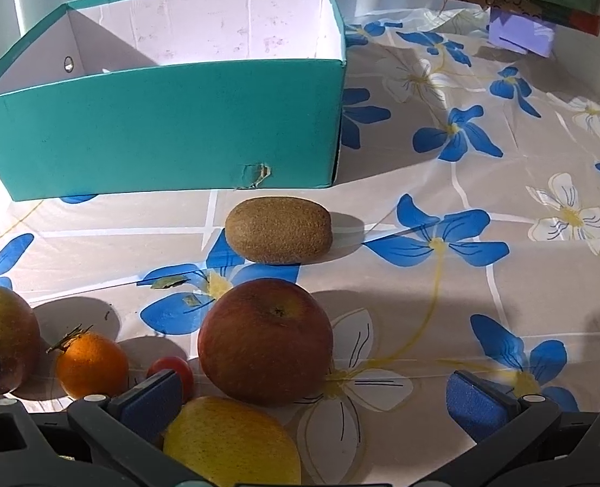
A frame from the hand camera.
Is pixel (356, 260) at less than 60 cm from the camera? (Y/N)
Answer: Y
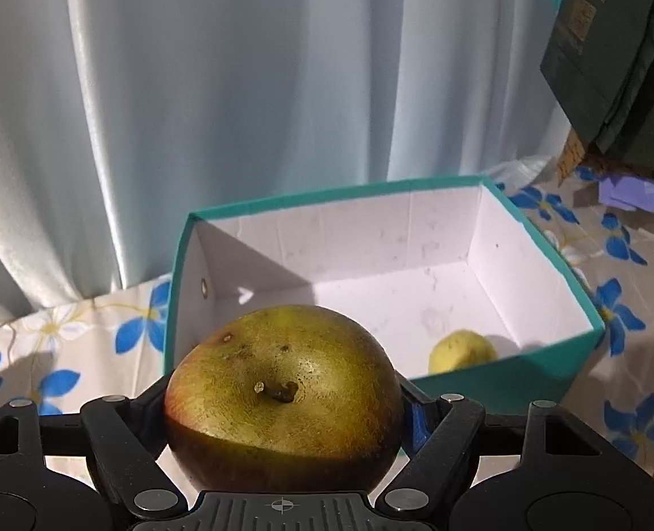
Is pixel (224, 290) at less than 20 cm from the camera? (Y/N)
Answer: N
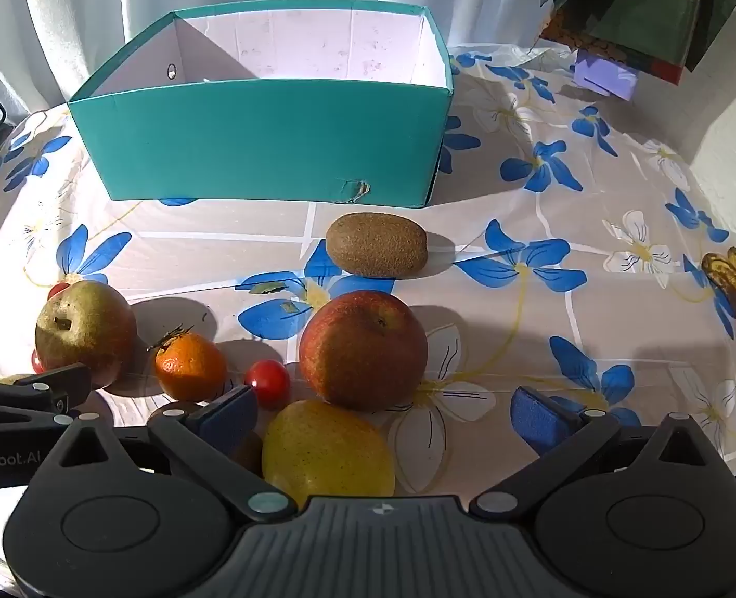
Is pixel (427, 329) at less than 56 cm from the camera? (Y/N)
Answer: Y
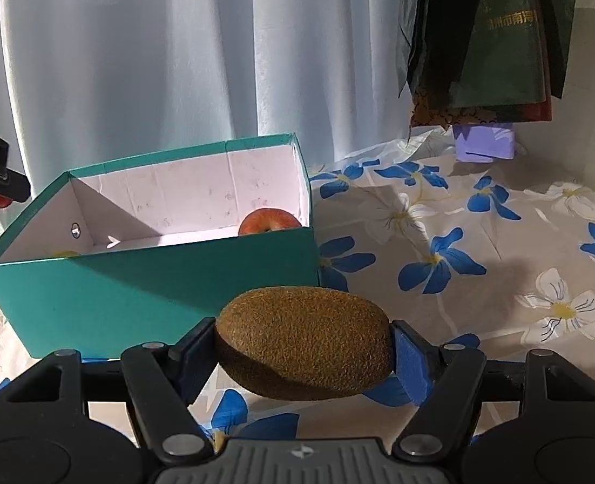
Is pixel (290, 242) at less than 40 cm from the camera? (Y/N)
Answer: Y
